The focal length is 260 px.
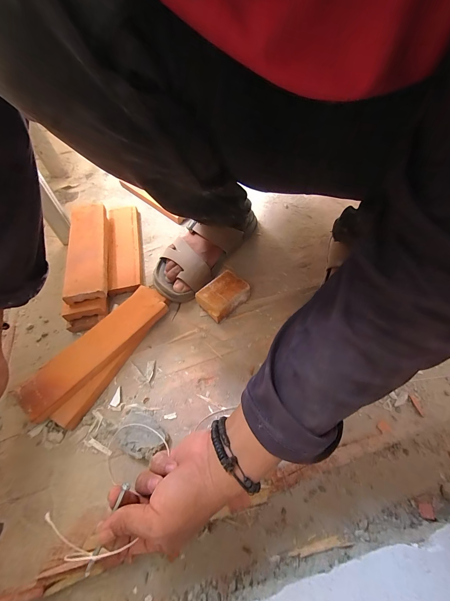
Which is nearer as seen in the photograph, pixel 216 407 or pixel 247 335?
pixel 216 407

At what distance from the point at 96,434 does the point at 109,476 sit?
53 millimetres

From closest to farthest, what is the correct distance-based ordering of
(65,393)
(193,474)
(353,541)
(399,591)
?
(399,591) < (193,474) < (353,541) < (65,393)

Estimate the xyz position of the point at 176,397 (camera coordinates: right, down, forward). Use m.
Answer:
(-0.068, 0.135, 0.367)

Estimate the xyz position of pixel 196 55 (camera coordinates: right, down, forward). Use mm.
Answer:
(-20, -165, 178)

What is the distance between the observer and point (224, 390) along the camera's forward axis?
0.368 m

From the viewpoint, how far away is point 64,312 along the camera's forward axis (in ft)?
1.354

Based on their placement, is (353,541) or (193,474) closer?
(193,474)

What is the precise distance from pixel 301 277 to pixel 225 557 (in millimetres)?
392

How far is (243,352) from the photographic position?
0.398 meters

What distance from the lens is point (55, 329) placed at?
445mm

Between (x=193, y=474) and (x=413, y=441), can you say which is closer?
(x=193, y=474)

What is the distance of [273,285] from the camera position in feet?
1.525

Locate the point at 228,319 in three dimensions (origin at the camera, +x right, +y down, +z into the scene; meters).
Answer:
(0.006, 0.030, 0.427)

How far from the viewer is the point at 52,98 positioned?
15.9 centimetres

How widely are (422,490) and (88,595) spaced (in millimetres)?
376

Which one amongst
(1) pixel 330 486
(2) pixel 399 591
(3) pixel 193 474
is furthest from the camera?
(1) pixel 330 486

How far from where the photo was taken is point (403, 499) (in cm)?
29.5

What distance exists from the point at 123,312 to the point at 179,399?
158 mm

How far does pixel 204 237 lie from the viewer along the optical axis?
0.450 metres

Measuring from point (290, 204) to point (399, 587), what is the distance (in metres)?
0.566

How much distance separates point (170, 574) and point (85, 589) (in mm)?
88

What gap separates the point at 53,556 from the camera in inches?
10.91
